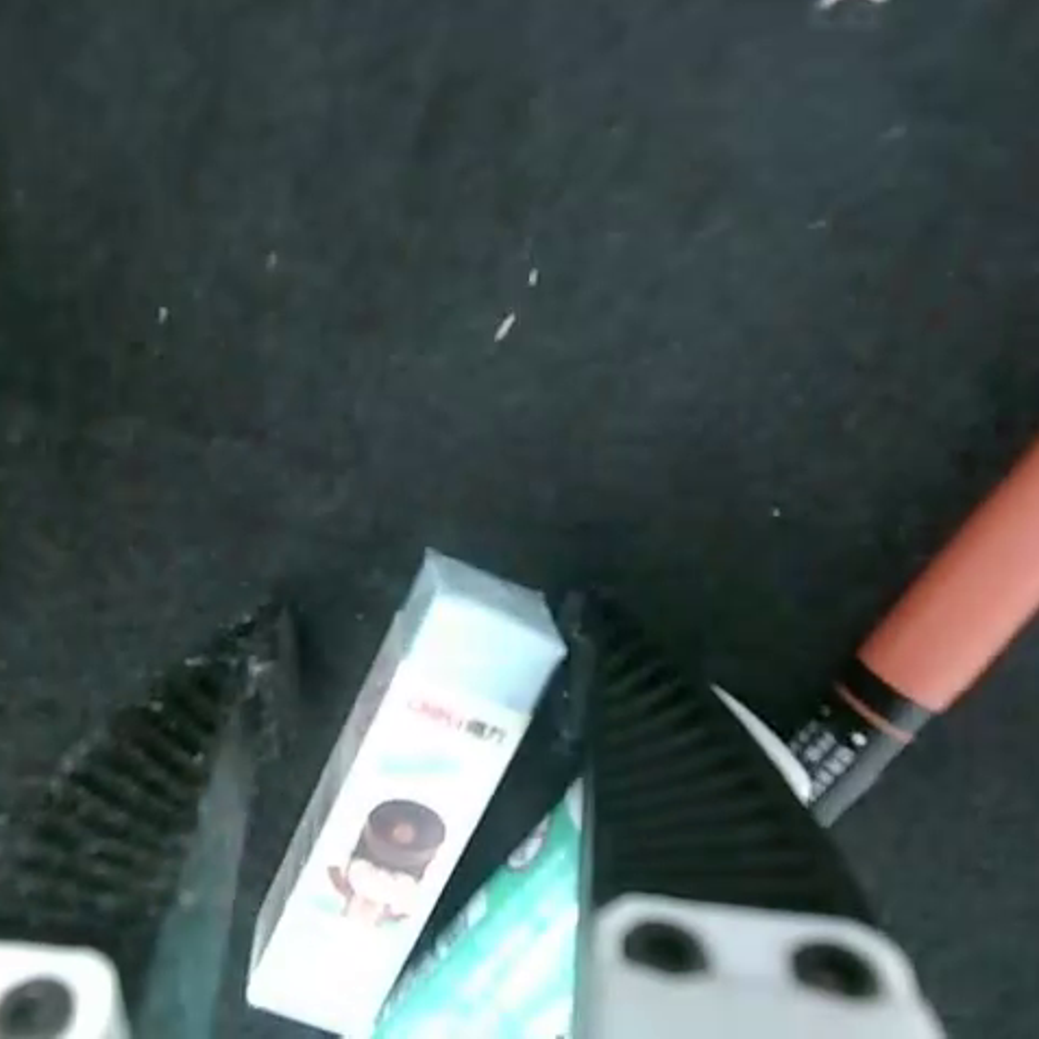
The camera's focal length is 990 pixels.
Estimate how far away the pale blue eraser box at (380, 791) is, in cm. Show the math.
True span: about 2.1 cm
Edges: (326, 764), (471, 836)
Apparent span = sqrt((471 - 326)^2 + (836 - 764)^2) = 162 px
Depth = focal length * true span / apparent span = 990 * 2.1 / 162 = 12.8 cm
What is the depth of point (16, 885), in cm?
8.6
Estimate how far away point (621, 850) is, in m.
0.089
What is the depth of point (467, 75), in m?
0.100
